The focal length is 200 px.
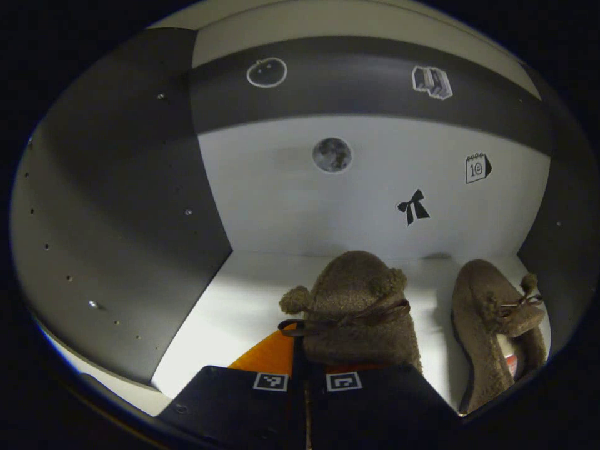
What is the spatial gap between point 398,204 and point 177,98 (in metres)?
0.290

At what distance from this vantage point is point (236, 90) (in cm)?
15.9

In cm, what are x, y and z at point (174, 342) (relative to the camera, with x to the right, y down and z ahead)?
(-14.7, 15.1, 15.6)

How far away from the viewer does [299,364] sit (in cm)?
7.9

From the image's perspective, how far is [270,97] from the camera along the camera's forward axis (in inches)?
6.33

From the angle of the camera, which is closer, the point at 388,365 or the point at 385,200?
the point at 388,365

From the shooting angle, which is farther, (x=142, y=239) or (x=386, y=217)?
(x=386, y=217)

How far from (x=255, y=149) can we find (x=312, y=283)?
0.189m

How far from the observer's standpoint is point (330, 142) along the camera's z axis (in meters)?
0.180

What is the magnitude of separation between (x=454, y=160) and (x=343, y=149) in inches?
4.85

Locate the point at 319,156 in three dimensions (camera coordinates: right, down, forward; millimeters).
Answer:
(19, -79, 191)

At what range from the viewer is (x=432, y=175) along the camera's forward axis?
0.173 metres

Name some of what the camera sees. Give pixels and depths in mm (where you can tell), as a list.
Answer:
- shelf [233, 306]: 211 mm
- fuzzy shoe [355, 312]

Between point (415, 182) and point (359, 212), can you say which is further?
point (359, 212)

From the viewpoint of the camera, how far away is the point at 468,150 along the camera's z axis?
14.2 cm

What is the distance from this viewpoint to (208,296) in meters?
0.225

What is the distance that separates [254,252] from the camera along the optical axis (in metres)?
0.293

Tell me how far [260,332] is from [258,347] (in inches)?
3.65
